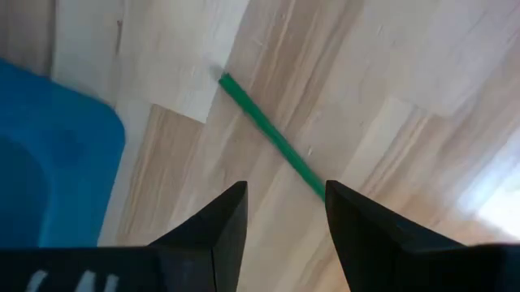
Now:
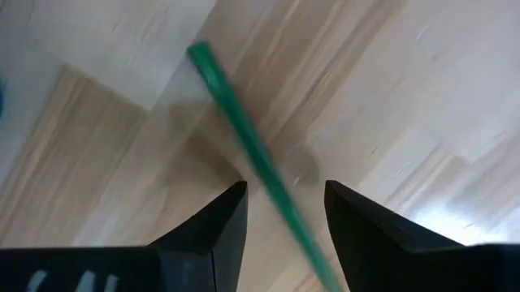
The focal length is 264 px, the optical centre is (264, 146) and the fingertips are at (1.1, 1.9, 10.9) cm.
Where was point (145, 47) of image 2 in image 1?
[196, 81]
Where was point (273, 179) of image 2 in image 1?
[292, 156]
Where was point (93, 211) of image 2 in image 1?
[181, 192]
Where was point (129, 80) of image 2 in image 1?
[189, 106]
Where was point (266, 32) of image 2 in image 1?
[267, 57]
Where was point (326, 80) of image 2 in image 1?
[315, 77]
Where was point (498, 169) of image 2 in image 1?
[476, 118]
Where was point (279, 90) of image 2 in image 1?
[283, 92]
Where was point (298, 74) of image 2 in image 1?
[295, 78]
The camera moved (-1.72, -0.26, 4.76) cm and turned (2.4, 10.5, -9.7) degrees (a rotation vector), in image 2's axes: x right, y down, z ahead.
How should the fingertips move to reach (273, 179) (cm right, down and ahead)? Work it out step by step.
In image 1: (292, 156)
Lens distortion: small
Corrected for the turn = (292, 156) rotated by (-2.4, -10.5, 9.7) degrees = (241, 168)
Shift in x = 241 - 273 = -32 px
Pixels from centre = 241 - 264 = -23 px
Depth = (focal length * move right - pixels from centre * move ahead) / shift = (264 * (-1.72) - (-23) * 4.76) / (-32) = (-454.08 - (-109.48)) / (-32) = -344.6 / (-32) = 10.8 cm
Right of the camera = (x - centre x) * depth / focal length = (273 - 264) * 10.8 / 264 = 0.4 cm
Down from the camera = (y - centre y) * depth / focal length = (179 - 146) * 10.8 / 264 = 1.4 cm
From the fingertips = (right, down, depth) - fingertips = (0.4, 1.4, 10.8) - (1.1, 1.9, 10.9) = (-0.7, -0.5, -0.1) cm
Between the fingers? yes
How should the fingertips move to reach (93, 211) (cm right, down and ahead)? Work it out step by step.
In image 1: (181, 192)
Lens distortion: small
Corrected for the turn = (181, 192) rotated by (-2.4, -10.5, 9.7) degrees = (115, 187)
Shift in y = 187 - 211 = -24 px
Pixels from centre = 187 - 146 = 41 px
Depth = (focal length * move down - pixels from centre * move ahead) / shift = (264 * (-0.26) - 41 * 4.76) / (-24) = (-68.64 - 195.16) / (-24) = -263.8 / (-24) = 11.0 cm
Right of the camera = (x - centre x) * depth / focal length = (93 - 264) * 11.0 / 264 = -7.1 cm
Down from the camera = (y - centre y) * depth / focal length = (211 - 146) * 11.0 / 264 = 2.7 cm
From the fingertips = (right, down, depth) - fingertips = (-7.1, 2.7, 11.0) - (1.1, 1.9, 10.9) = (-8.2, 0.8, 0.1) cm
Between the fingers? no
